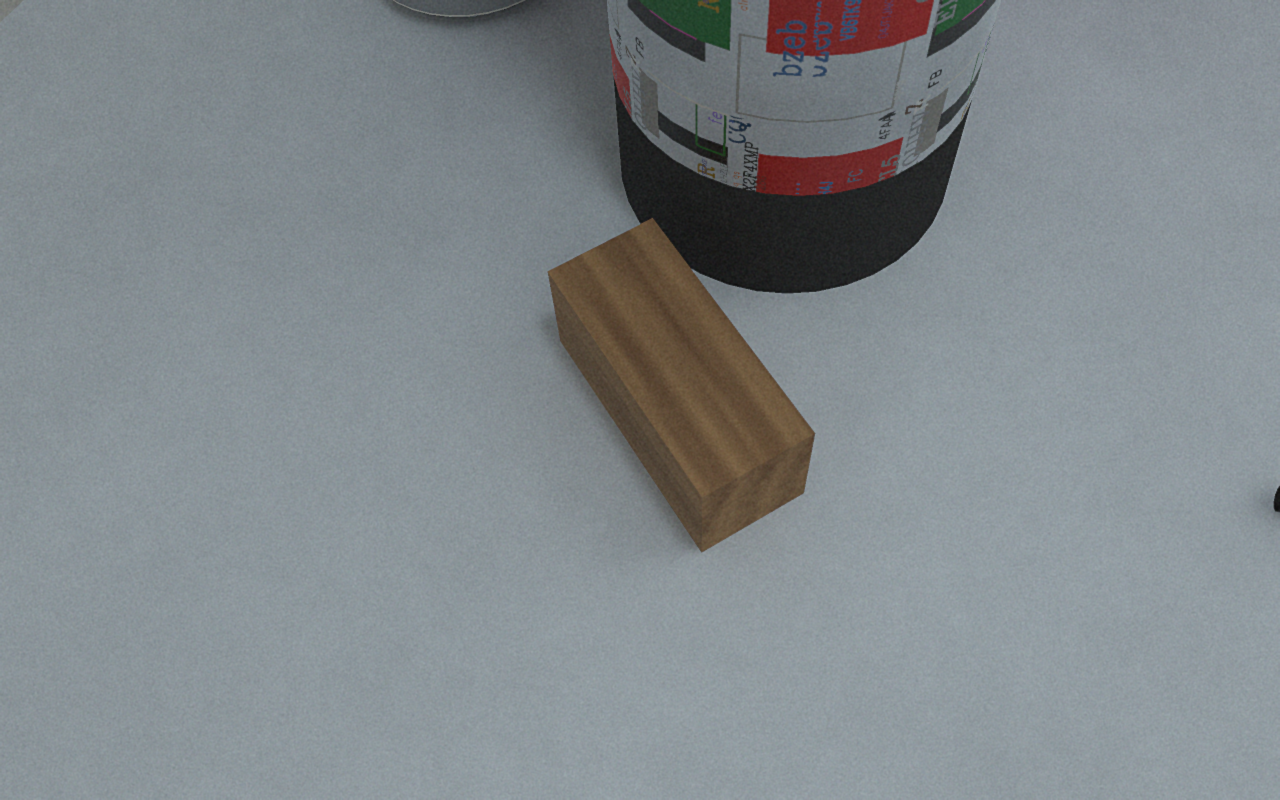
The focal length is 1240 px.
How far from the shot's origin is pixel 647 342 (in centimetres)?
27.1

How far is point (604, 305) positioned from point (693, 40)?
0.203ft

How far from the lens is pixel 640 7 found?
0.827 feet

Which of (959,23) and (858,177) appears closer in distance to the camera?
(959,23)

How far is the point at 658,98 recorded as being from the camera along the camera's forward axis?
270mm

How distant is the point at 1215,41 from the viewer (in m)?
0.347

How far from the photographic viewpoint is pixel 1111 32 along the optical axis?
0.350m

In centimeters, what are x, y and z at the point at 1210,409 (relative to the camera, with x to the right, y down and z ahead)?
(13.5, 0.2, 29.2)

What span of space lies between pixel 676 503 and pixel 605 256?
0.192 feet

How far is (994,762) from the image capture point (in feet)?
0.839

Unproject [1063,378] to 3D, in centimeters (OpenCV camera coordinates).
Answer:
(10.2, -0.5, 29.8)

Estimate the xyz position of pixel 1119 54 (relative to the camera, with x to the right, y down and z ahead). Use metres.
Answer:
(0.134, -0.097, 0.346)

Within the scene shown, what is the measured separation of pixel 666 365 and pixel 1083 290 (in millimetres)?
115

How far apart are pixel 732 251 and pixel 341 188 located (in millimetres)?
110

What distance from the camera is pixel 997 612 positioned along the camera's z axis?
0.271 meters

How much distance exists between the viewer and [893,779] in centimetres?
25.5

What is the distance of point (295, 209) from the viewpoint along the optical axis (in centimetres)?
33.1

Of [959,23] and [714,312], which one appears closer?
[959,23]

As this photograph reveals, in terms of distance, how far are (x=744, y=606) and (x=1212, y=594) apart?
0.336 feet

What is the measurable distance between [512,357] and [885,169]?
0.101m
